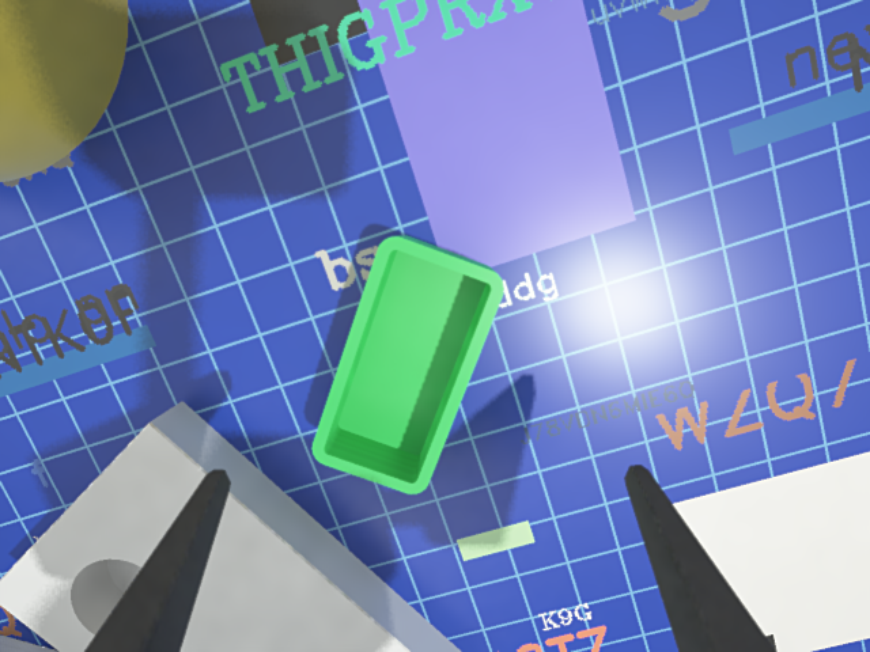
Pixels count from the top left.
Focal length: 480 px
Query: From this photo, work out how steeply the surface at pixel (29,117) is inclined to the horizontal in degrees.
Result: 83
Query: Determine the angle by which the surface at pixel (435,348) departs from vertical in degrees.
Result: 90
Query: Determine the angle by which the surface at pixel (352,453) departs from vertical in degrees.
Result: 0
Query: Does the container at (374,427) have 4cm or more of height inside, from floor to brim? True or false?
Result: False.
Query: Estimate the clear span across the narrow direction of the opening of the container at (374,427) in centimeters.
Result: 3
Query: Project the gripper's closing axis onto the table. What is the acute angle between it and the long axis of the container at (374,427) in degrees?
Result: 70
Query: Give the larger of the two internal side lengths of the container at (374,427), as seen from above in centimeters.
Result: 6
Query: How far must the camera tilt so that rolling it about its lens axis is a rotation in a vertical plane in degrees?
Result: 78
